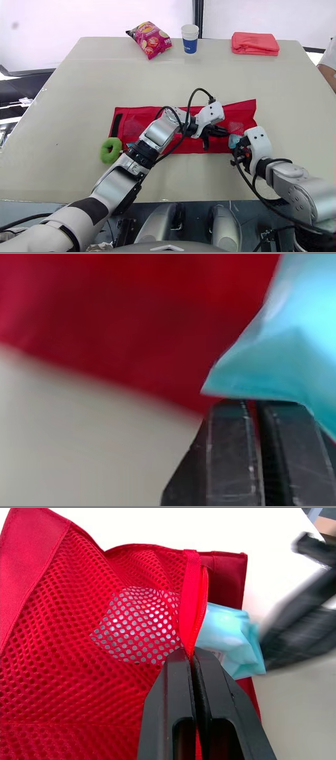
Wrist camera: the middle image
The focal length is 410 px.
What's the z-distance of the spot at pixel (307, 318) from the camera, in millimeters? Close to 83 millimeters.
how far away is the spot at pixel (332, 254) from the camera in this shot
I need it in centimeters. I'd estimate 8.6 centimeters.
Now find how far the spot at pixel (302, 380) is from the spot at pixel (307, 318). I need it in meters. Just about 0.013 meters.
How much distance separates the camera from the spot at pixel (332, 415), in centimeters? Around 8.5 centimeters.
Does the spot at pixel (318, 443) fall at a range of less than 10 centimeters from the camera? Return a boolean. true
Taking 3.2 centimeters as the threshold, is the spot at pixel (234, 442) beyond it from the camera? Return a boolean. true
